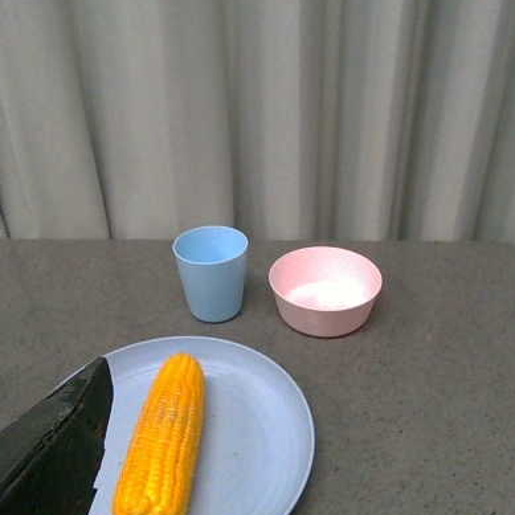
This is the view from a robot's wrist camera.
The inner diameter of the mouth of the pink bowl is 4.4 in.
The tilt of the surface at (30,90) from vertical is 5°.
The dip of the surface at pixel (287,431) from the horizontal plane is 29°.
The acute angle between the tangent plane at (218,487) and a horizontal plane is 2°.
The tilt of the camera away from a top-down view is 59°.
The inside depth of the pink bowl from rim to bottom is 1.6 in.
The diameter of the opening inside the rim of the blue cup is 2.8 in.
